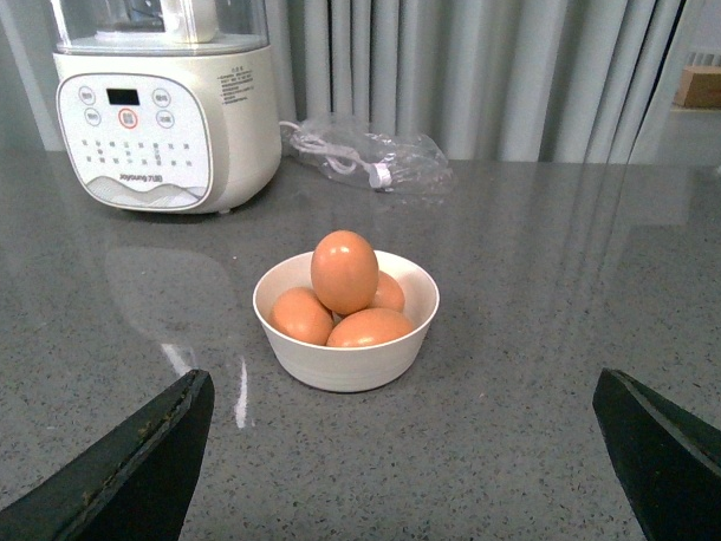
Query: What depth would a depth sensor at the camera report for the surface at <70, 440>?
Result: 25.6 centimetres
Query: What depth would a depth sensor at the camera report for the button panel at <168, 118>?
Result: 43.8 centimetres
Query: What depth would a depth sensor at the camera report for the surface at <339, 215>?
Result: 54.2 centimetres
